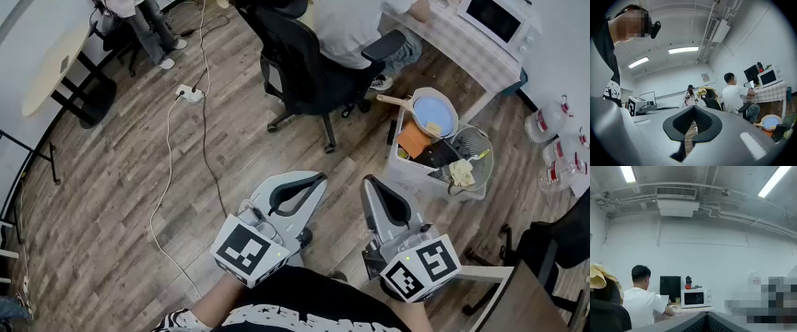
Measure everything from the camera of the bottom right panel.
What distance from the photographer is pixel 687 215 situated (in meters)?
2.604

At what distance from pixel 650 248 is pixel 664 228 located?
67.0 cm

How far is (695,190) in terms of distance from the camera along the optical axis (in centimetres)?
200.2

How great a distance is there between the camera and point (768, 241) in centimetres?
286.4

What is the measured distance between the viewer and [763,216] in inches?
111.35

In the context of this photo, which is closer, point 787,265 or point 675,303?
point 675,303

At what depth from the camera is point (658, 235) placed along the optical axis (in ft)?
8.349

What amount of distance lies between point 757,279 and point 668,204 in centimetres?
300.0

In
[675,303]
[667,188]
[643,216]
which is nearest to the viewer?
[675,303]

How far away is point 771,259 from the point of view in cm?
261.4

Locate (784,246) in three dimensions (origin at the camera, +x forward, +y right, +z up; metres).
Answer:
(2.916, 3.755, 0.249)

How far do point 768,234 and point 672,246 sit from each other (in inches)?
136.07

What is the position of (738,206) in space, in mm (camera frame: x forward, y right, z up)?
(2806, 1416, 1422)

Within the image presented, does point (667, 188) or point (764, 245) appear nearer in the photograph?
point (667, 188)

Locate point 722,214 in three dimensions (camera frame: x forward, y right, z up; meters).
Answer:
(2.457, 0.754, 0.957)

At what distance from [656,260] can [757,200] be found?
3562mm

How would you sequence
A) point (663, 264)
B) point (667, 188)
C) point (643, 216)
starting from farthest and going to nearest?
point (643, 216) → point (663, 264) → point (667, 188)

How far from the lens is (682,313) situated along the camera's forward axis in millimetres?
999

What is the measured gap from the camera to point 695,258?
2.410 m

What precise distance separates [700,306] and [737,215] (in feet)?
7.857

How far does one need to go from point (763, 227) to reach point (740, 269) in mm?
1686

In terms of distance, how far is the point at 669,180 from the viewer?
2175mm

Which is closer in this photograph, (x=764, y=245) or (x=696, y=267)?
(x=696, y=267)
